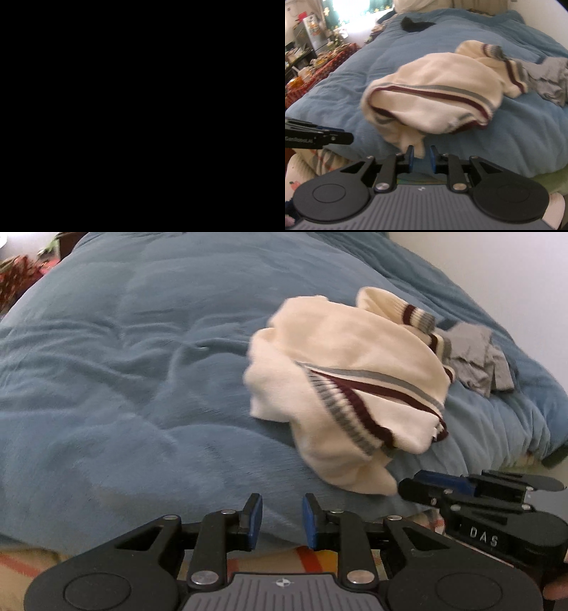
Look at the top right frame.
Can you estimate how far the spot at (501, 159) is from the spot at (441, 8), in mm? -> That's roughly 1864 mm.
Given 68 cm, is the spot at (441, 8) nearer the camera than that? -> no
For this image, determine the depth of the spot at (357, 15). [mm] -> About 1524 mm.
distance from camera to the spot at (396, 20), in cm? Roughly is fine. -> Estimated at 122 cm.
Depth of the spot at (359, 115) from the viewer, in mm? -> About 272 mm.
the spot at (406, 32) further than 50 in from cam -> no
